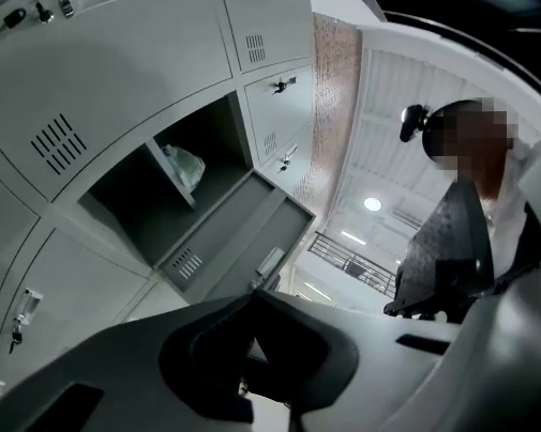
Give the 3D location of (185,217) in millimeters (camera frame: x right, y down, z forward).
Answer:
(-240, 5, 422)

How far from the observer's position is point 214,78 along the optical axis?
0.856 feet

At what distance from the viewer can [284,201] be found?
51.3cm

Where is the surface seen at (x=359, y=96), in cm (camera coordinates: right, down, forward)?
(197.4, -254.8, 284.3)

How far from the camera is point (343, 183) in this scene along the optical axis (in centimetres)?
495.9

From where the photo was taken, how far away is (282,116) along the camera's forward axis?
20.19 inches

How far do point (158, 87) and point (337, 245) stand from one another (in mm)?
5706

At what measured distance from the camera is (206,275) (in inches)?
14.69

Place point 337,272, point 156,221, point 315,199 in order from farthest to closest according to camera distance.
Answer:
point 337,272, point 315,199, point 156,221

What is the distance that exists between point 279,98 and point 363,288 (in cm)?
519.3

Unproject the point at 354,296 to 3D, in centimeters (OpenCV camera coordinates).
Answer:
(237.4, 224.5, 407.2)

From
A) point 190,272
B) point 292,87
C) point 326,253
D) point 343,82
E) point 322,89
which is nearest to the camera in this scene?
point 190,272

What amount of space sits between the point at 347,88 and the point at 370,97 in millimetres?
1342

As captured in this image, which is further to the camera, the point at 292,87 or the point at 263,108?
the point at 292,87

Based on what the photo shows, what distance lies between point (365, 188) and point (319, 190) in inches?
94.96

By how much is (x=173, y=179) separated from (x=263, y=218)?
0.862 feet

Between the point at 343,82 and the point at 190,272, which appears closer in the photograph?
the point at 190,272

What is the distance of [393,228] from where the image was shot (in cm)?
482.3

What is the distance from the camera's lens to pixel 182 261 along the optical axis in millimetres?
381

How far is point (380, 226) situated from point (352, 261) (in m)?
1.660

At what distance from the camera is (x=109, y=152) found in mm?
171

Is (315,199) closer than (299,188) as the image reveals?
No

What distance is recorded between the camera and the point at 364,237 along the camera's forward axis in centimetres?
586.0
